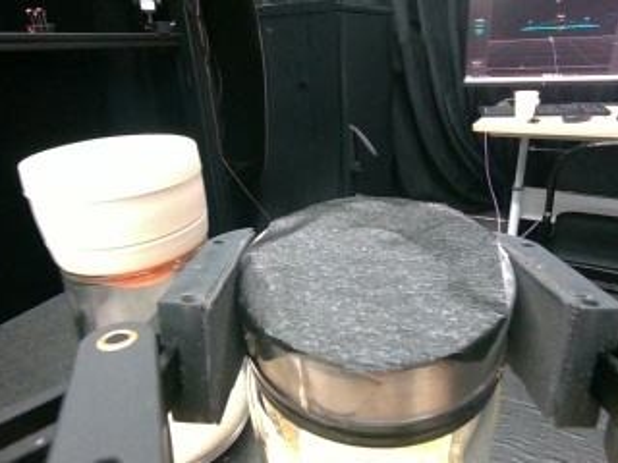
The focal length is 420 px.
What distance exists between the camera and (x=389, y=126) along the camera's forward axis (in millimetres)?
2093

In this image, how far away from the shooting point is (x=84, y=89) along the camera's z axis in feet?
4.026

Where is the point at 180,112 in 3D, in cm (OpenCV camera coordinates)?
(-45.9, -42.7, 152.9)

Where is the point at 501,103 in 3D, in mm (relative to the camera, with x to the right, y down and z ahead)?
(817, -546, 1735)

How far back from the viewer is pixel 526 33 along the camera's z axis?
1.539 metres

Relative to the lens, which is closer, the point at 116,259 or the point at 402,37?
the point at 116,259

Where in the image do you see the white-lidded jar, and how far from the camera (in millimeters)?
(116, 207), 132 millimeters

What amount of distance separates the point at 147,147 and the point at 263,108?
1625 mm

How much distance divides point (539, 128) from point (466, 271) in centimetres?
149.4

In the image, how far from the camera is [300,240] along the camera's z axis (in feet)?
0.255

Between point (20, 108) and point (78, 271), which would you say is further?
point (20, 108)

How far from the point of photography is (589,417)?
0.228 feet

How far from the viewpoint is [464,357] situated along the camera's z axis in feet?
0.180

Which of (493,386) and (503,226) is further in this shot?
(503,226)

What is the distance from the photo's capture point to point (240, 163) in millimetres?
1723

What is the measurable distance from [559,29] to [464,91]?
0.508 m

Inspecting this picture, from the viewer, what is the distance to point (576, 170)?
1.059m

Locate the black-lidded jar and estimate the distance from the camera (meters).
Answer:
(377, 384), 0.054 meters

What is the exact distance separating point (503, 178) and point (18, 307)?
1956 mm
